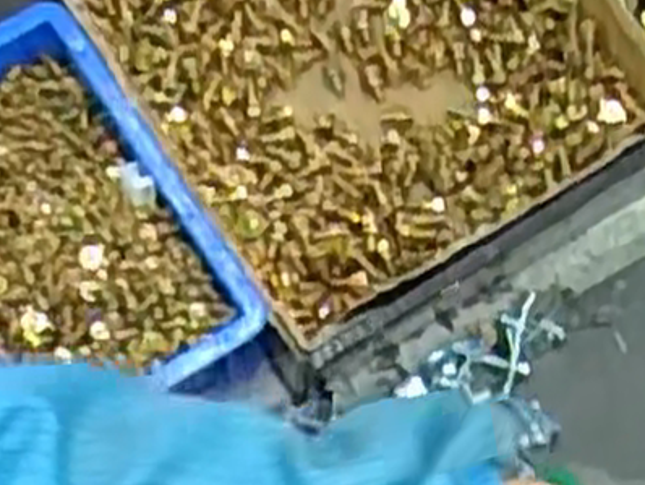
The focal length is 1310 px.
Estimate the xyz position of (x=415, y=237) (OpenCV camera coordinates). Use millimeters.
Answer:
(34, -2, 478)

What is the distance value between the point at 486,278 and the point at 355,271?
49 mm

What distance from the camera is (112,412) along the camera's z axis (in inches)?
13.51

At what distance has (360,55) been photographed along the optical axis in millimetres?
506

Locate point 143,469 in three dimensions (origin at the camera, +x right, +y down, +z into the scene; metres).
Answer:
(-0.044, 0.056, 0.325)

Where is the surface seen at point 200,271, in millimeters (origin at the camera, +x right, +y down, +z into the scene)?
(-40, 10, 431)

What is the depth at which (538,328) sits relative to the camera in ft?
1.545

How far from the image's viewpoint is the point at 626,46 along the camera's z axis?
0.483 metres

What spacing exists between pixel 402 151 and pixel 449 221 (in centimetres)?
3.4

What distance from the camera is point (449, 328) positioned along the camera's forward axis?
0.474 metres

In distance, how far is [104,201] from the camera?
0.439 meters

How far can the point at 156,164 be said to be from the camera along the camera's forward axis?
43.7 cm

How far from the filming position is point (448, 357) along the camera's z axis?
466mm

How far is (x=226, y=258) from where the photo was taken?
0.433 m

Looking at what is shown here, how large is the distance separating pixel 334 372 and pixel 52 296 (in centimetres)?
10.1
